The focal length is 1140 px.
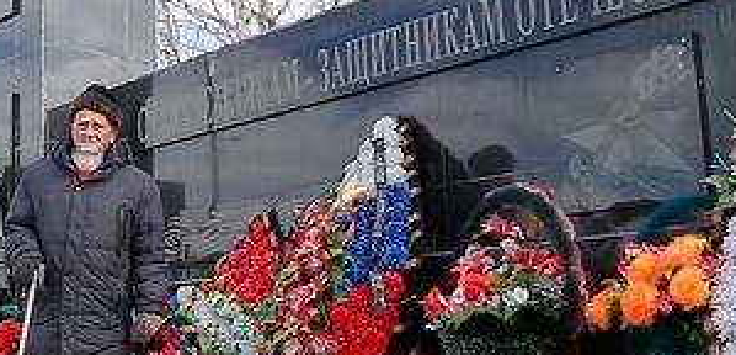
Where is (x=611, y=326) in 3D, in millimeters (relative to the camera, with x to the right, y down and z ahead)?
(806, 496, 3903)

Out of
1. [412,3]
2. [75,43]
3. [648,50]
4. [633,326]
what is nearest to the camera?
[633,326]

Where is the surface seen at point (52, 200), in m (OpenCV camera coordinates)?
(-1.37, 0.10, 4.86)

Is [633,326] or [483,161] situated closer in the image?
[633,326]

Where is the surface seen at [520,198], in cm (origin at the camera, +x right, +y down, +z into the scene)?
(58, 8, 449)

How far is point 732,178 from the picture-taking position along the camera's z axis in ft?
12.4

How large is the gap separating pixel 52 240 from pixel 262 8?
11.6 m

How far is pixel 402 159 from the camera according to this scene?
5182 millimetres

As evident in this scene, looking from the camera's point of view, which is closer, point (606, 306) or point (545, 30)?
point (606, 306)

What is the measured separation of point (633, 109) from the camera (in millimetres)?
4582

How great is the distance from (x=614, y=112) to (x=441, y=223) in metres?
1.03

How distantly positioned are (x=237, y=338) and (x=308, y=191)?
119cm

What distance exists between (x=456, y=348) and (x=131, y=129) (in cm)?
397

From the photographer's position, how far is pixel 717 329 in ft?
11.6

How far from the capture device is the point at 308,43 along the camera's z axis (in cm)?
613

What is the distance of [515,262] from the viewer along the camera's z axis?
13.8 feet

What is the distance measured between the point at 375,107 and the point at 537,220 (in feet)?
4.57

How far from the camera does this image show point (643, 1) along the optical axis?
15.1 feet

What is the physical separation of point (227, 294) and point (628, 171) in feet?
6.42

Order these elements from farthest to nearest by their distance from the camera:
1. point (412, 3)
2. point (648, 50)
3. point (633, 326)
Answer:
point (412, 3) → point (648, 50) → point (633, 326)

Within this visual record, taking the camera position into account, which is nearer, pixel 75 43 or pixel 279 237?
pixel 279 237

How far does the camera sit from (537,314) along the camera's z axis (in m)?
4.14

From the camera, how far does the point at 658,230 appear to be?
14.2 feet
